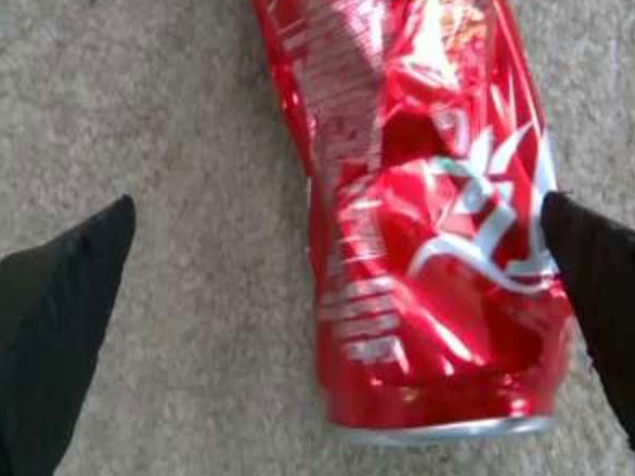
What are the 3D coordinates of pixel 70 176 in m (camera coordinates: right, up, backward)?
(-0.071, 0.013, -0.148)

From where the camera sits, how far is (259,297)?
0.482 ft

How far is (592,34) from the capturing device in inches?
6.25

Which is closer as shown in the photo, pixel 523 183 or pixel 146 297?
pixel 523 183

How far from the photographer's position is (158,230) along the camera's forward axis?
0.148 metres

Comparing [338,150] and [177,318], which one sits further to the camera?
[177,318]

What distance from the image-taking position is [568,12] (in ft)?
0.522

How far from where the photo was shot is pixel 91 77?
0.151 metres

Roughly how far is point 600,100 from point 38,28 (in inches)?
6.56

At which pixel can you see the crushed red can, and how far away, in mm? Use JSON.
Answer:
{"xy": [416, 145], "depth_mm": 120}

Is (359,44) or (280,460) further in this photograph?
(280,460)

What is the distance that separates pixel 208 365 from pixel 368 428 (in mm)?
49

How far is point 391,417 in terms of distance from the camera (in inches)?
4.56

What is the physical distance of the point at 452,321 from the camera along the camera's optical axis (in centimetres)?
11.7

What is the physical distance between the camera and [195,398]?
14.4cm

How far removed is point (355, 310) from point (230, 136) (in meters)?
0.058

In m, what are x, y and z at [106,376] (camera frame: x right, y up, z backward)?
(-0.058, -0.028, -0.143)
